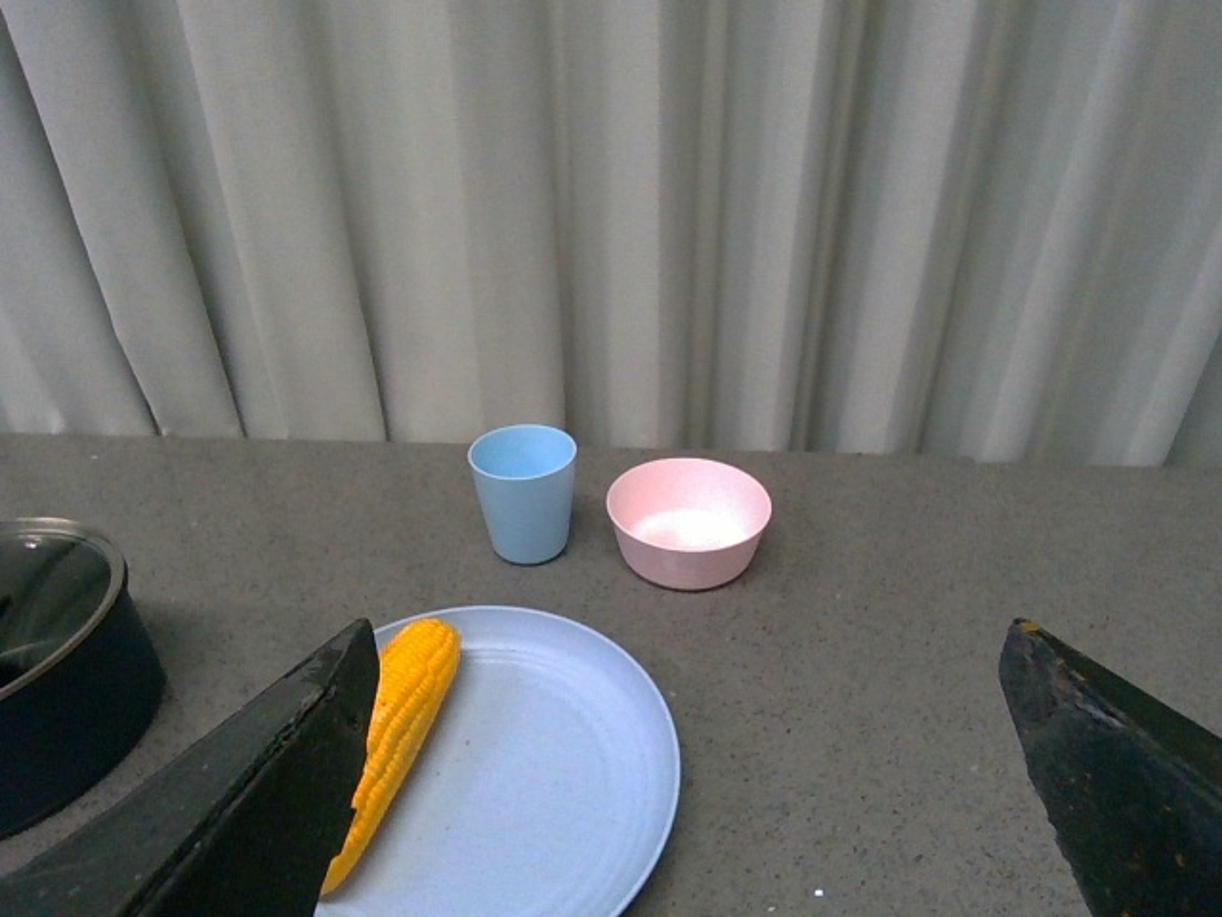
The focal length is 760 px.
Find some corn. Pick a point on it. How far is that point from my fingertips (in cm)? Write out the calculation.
Where the fingertips would meet: pixel (671, 638), depth ≈ 10.0 cm
Corn: pixel (422, 654), depth ≈ 42.9 cm
Forward = object depth − fingertip depth = 42.9 − 10.0 = 32.9 cm
Right of the fingertips ≈ -11.5 cm
Down from the fingertips ≈ 8.3 cm
Straight-line distance = √(forward² + right² + down²) = √(32.9² + (-11.5)² + 8.3²) = 35.8 cm
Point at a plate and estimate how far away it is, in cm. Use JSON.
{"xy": [537, 803], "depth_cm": 39.0}
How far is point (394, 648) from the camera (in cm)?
43.1
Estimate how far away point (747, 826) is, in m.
0.381
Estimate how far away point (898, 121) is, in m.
0.585
